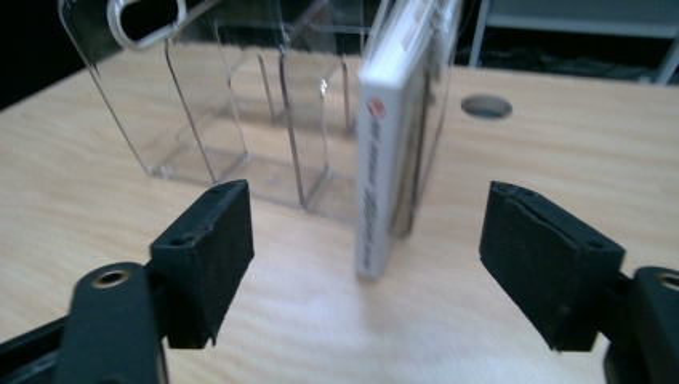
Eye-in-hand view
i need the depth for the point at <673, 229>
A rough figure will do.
229 millimeters
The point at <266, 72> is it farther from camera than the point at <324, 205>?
Yes
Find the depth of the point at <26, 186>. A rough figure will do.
314 millimeters
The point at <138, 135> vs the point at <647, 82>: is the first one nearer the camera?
Yes
